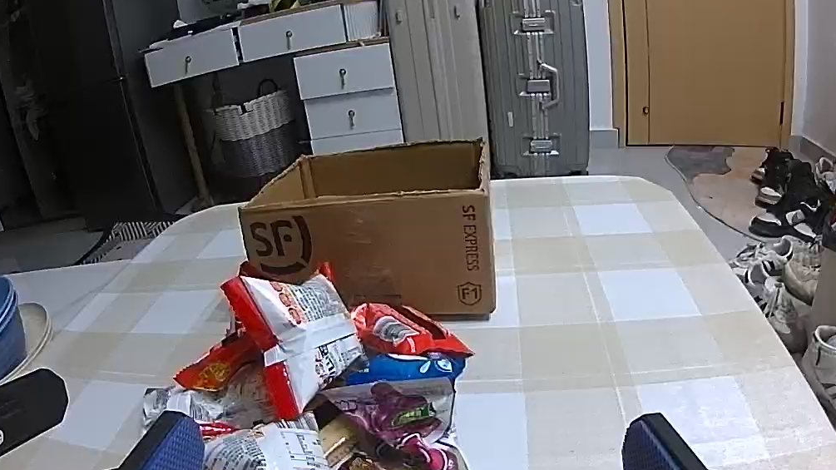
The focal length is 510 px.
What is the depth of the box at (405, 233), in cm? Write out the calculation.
Real size ~ 22.0 cm
Edges: (244, 241), (492, 229)
Size in the image = sqrt((492 - 244)**2 + (241 - 229)**2) = 248 px
Depth = focal length * real size / size in the image = 510 * 22.0 / 248 = 45.2 cm
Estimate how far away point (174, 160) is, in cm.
236.9
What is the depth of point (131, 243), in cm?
219.5
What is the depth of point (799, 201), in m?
1.45
